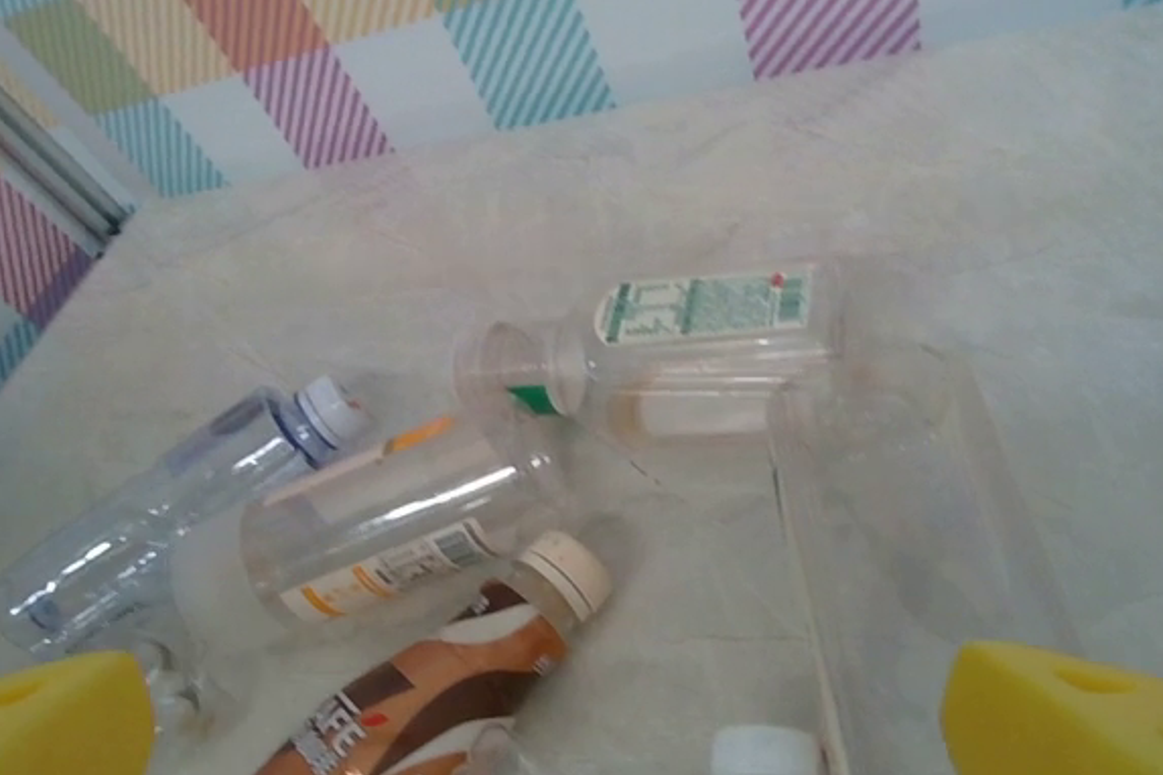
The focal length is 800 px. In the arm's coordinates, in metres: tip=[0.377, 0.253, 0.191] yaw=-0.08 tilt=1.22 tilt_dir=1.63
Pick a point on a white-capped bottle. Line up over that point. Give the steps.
White-capped bottle: pixel (760, 771)
Going straight down, the gripper lands: below the image
Offset right in the image: about 0.005 m
Offset up in the image: about 0.026 m
Image right, in the arm's axes = (cos(yaw), sin(yaw)) = (cos(-0.08), sin(-0.08)) = (0.997, -0.080)
Image up, in the arm's axes = (-sin(yaw), cos(yaw)) = (0.080, 0.997)
Move = offset right * image right + offset up * image up = 0.005 * (0.997, -0.080) + 0.026 * (0.080, 0.997) = (0.007, 0.026) m
Target = tip + move = (0.377, 0.253) + (0.007, 0.026) = (0.384, 0.279) m
Distance to move = sqrt(0.007^2 + 0.026^2) = 0.027 m
Already lined up (within 0.02 m)? 0.027 >= 0.02, so no
